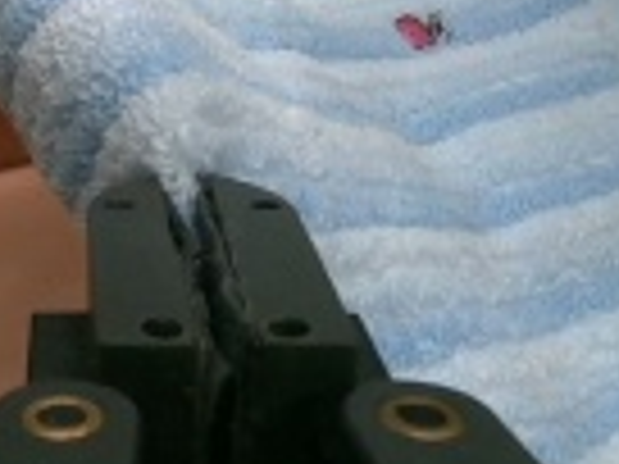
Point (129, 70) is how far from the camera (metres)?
0.12 m, roughly.
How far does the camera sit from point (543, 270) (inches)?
7 in.
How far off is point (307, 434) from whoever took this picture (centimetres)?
Depth: 8 cm.
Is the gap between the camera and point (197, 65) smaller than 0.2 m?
yep
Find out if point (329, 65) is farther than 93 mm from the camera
yep
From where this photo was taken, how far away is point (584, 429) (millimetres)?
Somewhere near 166 mm.
